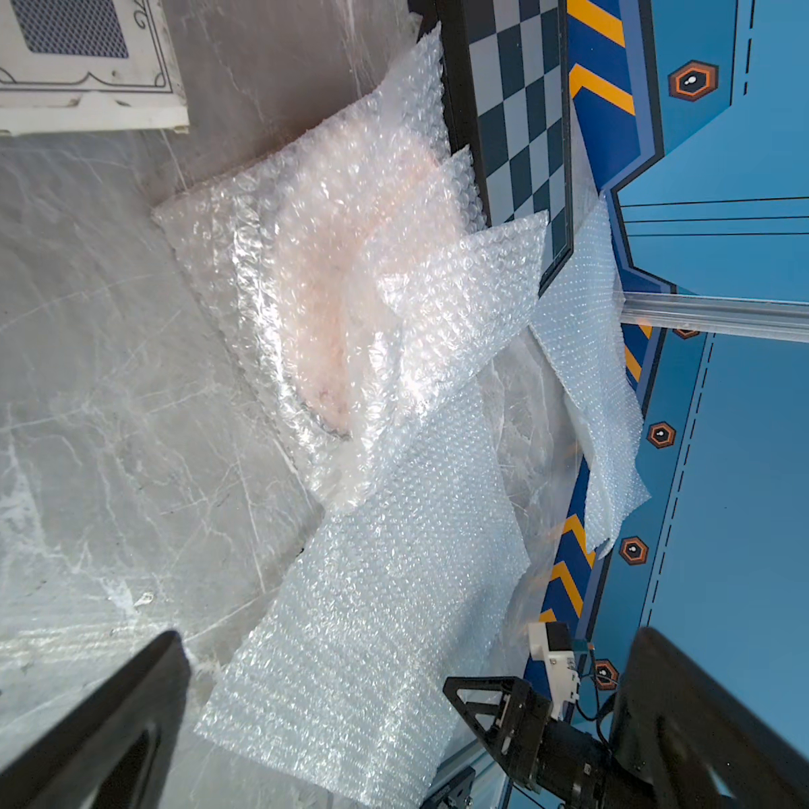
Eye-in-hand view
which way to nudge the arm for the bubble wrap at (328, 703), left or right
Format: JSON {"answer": "left"}
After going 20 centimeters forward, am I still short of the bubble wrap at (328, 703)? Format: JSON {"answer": false}
